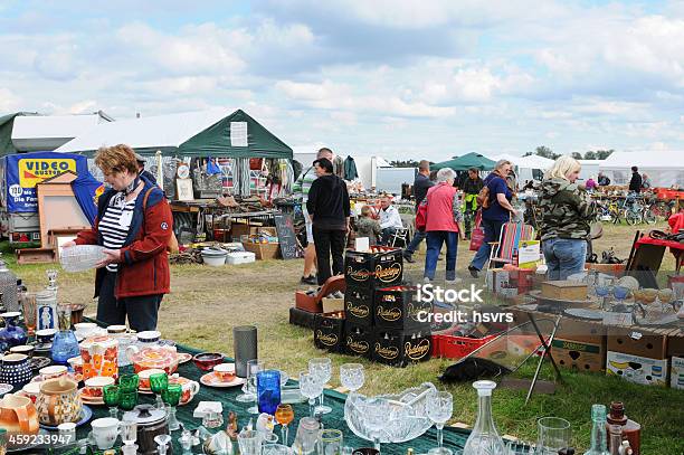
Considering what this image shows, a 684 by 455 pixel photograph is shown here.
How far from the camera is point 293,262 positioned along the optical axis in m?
10.4

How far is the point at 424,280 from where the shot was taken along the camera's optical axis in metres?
7.43

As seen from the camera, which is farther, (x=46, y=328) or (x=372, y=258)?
(x=372, y=258)

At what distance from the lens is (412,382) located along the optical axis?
4414mm

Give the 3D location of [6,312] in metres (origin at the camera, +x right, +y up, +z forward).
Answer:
(-1.72, -0.44, 3.41)

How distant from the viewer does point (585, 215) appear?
5062 millimetres

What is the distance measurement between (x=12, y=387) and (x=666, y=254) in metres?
10.5

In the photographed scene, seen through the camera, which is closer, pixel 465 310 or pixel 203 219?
pixel 465 310

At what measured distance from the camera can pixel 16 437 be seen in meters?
1.97

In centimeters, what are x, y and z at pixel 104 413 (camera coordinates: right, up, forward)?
(-82, -64, 230)

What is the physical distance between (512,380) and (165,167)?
895 cm

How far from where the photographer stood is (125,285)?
359cm

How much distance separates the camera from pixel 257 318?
6.59 metres

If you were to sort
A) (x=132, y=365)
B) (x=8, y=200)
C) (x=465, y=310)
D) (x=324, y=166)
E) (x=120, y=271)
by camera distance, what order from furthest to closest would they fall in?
(x=8, y=200), (x=324, y=166), (x=465, y=310), (x=120, y=271), (x=132, y=365)

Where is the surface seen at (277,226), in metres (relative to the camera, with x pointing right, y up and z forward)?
(-1.06, 0.02, 10.95)

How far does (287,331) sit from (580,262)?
253 cm

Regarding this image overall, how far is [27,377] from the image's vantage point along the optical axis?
256cm

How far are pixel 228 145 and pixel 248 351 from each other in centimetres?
972

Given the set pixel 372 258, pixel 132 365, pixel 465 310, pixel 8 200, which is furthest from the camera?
pixel 8 200

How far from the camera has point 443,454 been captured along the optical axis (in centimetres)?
185

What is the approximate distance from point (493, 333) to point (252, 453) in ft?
11.6

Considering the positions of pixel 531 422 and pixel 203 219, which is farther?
pixel 203 219

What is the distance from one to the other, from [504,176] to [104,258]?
211 inches
